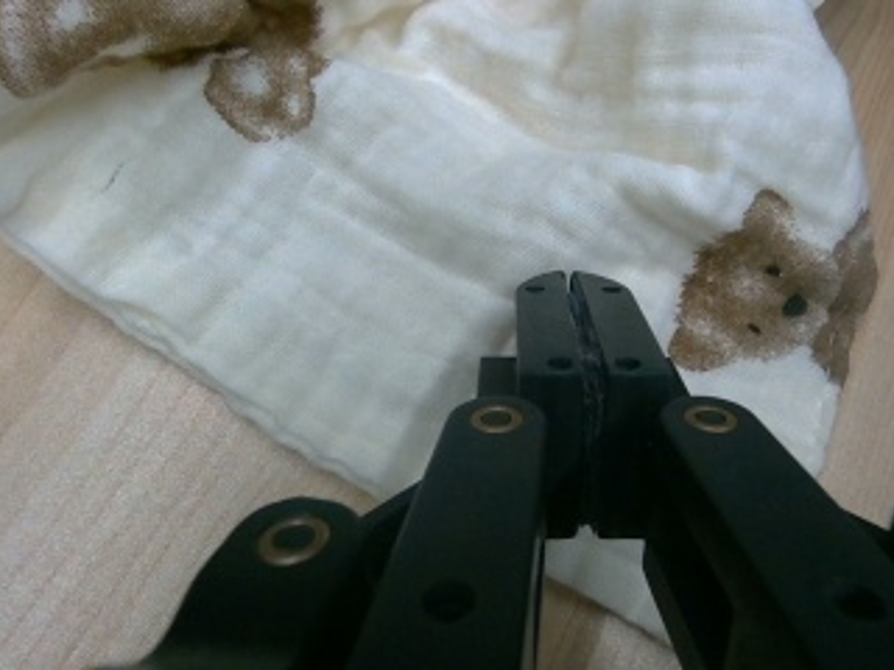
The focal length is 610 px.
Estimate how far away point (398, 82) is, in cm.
10.8
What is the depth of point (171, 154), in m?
0.104
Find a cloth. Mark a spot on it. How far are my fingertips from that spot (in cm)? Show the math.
Where the fingertips would meet: at (580, 369), depth ≈ 11.2 cm
Cloth: at (291, 174), depth ≈ 10.0 cm
Forward = object depth − fingertip depth = 10.0 − 11.2 = -1.2 cm
Right of the fingertips ≈ -4.9 cm
Down from the fingertips ≈ -3.3 cm
Total distance = √(forward² + right² + down²) = √((-1.2)² + (-4.9)² + (-3.3)²) = 6.0 cm
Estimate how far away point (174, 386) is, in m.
0.100
